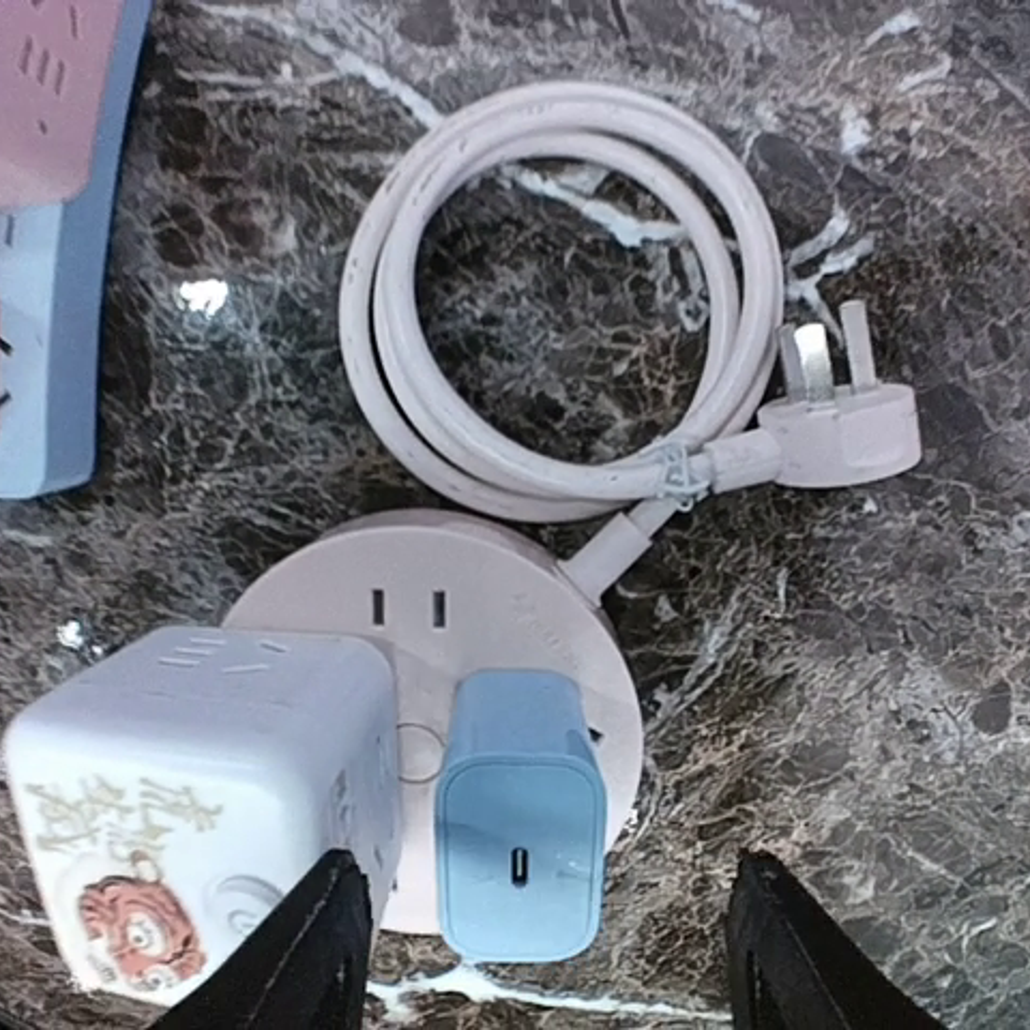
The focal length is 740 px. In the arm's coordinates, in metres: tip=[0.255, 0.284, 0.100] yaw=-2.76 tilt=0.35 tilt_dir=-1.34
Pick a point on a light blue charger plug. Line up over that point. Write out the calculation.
Light blue charger plug: pixel (522, 792)
Going straight down, the gripper lands at: (546, 832)
Offset right in the picture ≈ -0.004 m
Offset up in the picture ≈ 0.007 m
Picture right, in the arm's axes = (cos(yaw), sin(yaw)) = (cos(-2.76), sin(-2.76)) = (-0.928, -0.372)
Picture up, in the arm's axes = (-sin(yaw), cos(yaw)) = (0.372, -0.928)
Move = offset right × picture right + offset up × picture up = -0.004 × (-0.928, -0.372) + 0.007 × (0.372, -0.928) = (0.006, -0.005) m
Goal = tip + move = (0.255, 0.284) + (0.006, -0.005) = (0.261, 0.279) m
Distance to move = √(0.006² + (-0.005)²) = 0.008 m
Lined up before moving (within 0.02 m)? 0.008 < 0.02, so yes
